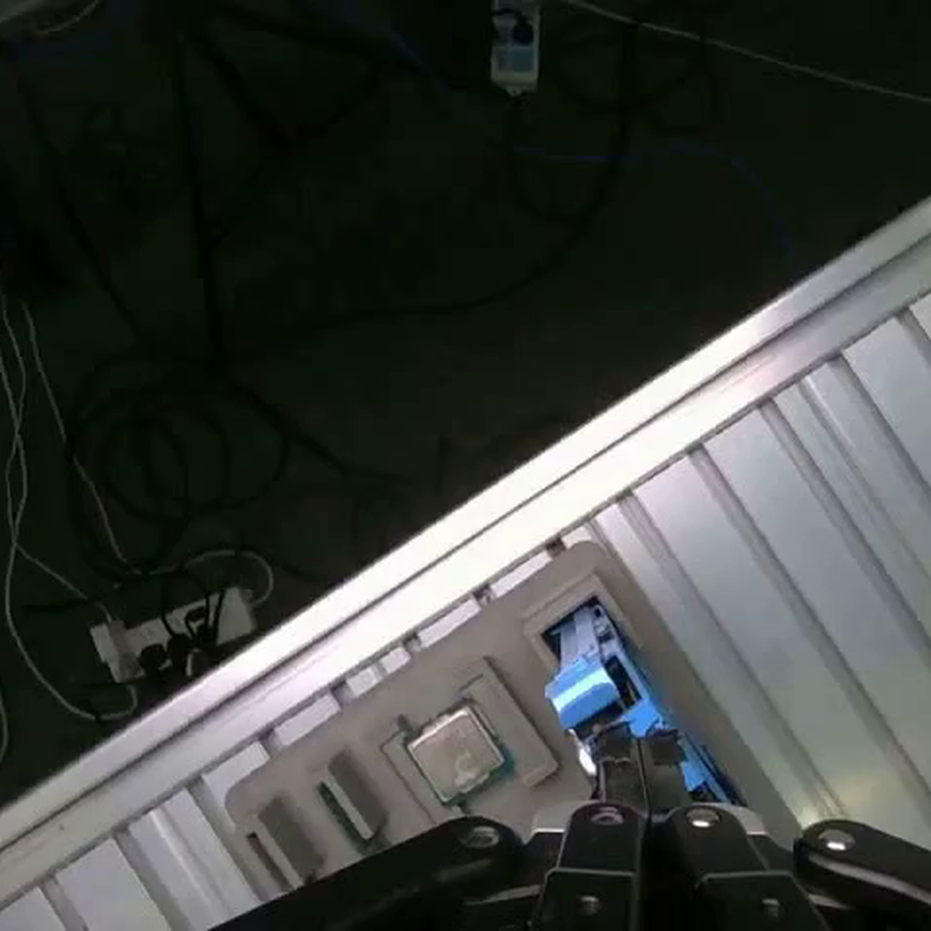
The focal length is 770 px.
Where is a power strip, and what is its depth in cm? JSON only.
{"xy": [121, 644], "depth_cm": 113.9}
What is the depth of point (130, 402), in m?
1.142
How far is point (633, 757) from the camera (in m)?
0.148
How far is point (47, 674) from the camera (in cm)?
114.4
